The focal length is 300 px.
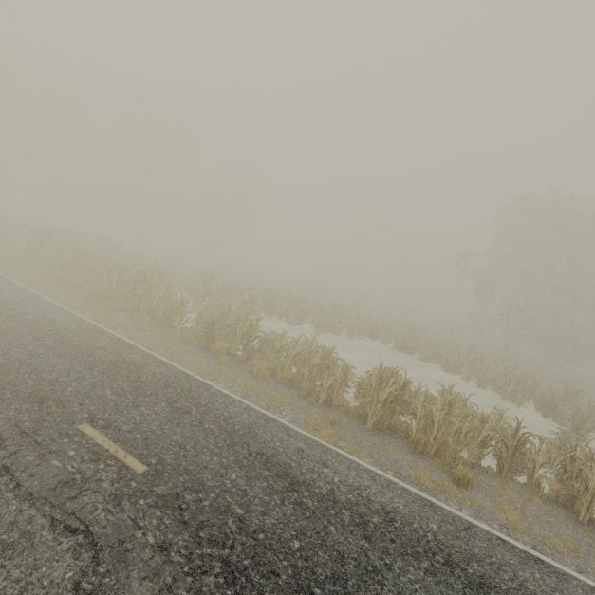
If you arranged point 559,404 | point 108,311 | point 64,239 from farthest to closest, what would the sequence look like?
point 64,239 > point 559,404 > point 108,311

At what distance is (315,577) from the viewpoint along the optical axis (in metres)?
4.29

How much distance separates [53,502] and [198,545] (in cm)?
217

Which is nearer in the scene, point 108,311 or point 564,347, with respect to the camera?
point 108,311

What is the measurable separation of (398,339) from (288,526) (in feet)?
62.8

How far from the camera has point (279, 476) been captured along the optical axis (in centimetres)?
604

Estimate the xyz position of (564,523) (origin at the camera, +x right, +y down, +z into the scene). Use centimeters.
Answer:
(659, 560, 751)

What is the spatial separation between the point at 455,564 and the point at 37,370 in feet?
31.5

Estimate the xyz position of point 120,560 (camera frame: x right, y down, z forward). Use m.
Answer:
(-2.26, 3.35, 3.85)

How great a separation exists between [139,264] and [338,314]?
14885 mm

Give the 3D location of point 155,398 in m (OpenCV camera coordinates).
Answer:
(-3.53, 2.50, 7.50)

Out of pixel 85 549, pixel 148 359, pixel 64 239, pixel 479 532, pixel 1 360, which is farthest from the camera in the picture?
pixel 64 239

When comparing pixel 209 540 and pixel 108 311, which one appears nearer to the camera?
pixel 209 540

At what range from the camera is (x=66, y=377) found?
731 centimetres

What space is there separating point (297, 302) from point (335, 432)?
14320 millimetres

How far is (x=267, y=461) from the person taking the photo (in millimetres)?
6384

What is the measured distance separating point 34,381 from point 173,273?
1390cm

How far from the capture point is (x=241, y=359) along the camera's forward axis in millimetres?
11755

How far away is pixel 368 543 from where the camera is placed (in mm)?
5097

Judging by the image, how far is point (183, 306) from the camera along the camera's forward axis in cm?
1307

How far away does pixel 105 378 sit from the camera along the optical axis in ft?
25.4

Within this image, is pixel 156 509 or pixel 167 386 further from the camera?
pixel 167 386
